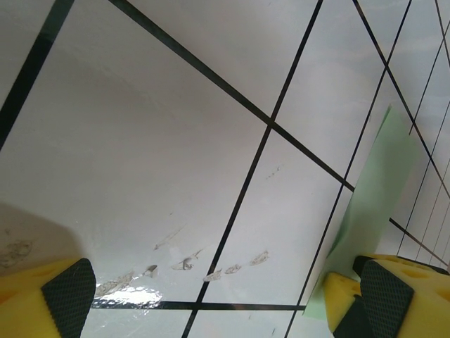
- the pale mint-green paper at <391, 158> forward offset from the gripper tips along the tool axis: 17.6 cm
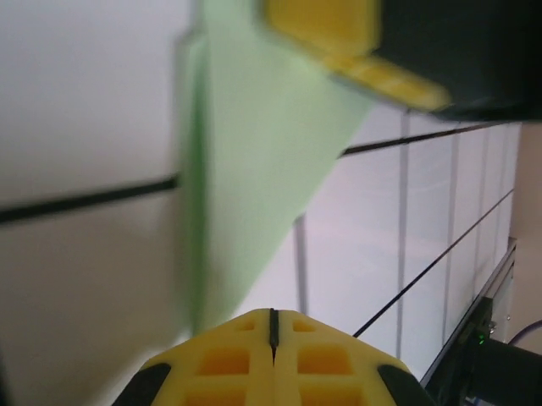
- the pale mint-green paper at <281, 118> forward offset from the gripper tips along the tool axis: 5.4 cm
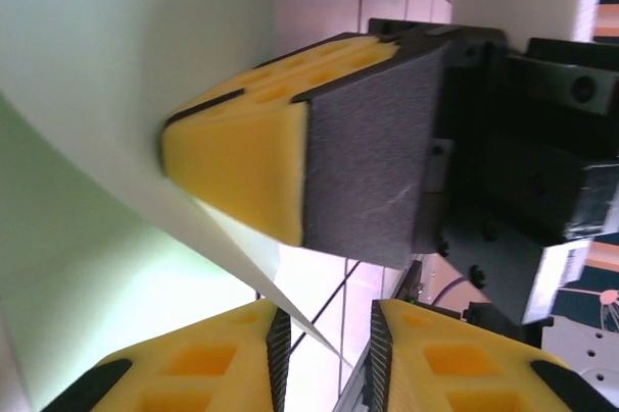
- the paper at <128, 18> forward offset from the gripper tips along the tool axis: 2.6 cm
